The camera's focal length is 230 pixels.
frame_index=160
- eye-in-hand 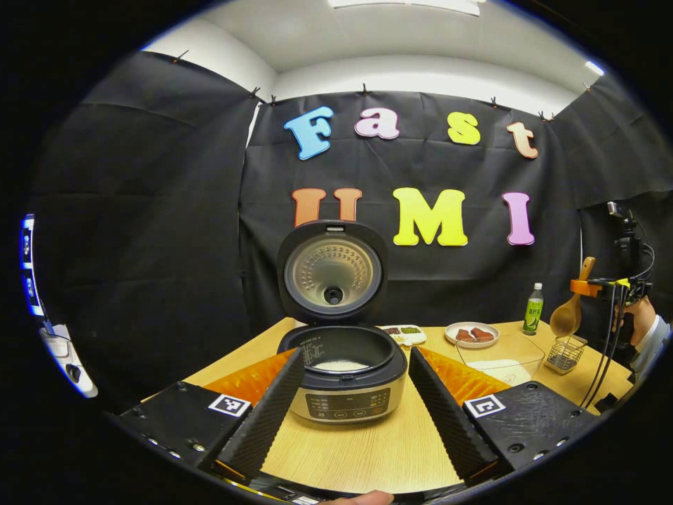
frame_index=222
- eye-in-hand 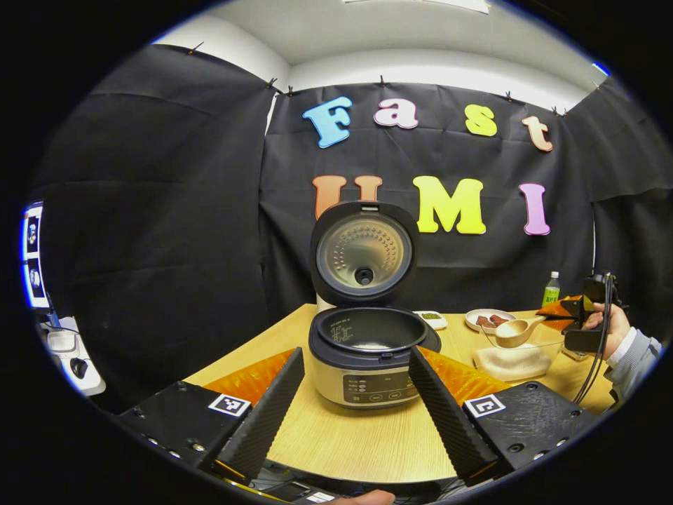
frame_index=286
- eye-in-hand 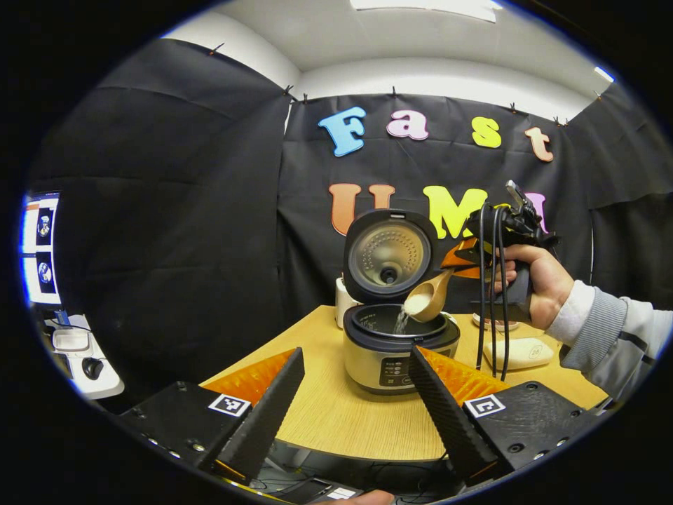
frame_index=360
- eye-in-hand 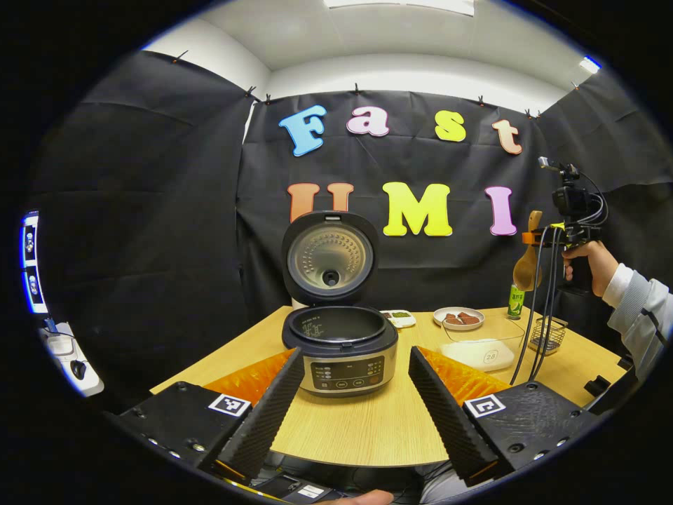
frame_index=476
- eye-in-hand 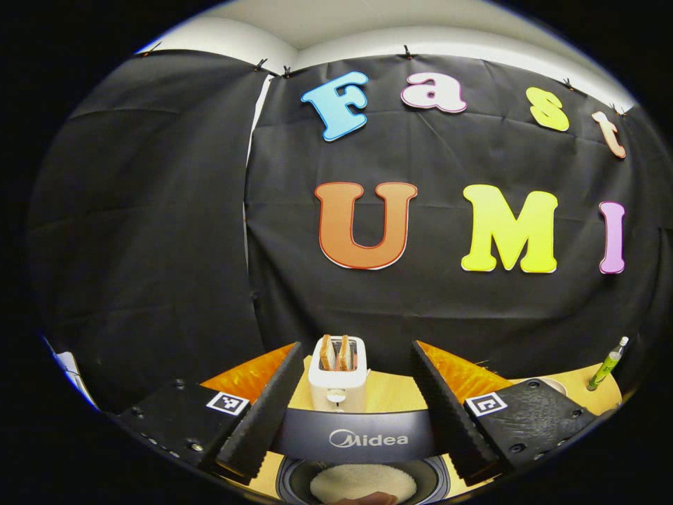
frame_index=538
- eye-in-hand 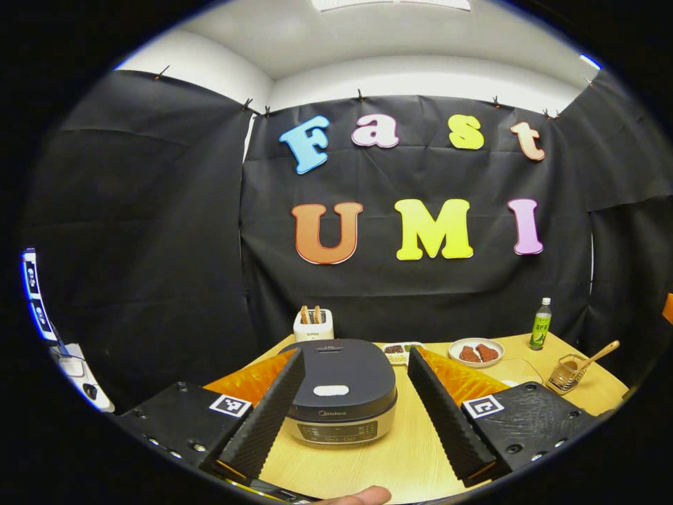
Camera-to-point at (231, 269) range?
96.5 centimeters.

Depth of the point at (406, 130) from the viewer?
92.5 centimeters.

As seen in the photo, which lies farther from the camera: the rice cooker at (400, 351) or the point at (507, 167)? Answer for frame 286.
The point at (507, 167).

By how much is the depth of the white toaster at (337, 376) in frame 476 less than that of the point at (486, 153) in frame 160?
47.8 centimeters.

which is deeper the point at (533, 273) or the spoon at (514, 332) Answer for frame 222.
The point at (533, 273).

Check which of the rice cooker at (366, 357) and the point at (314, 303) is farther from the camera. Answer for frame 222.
The point at (314, 303).

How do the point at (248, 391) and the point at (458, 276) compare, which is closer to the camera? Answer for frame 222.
The point at (248, 391).

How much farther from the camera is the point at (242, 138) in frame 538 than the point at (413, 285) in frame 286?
49.1 centimeters.

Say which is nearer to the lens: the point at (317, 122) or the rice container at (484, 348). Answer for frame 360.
The rice container at (484, 348).

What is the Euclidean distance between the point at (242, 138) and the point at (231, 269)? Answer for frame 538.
78.8 centimeters.

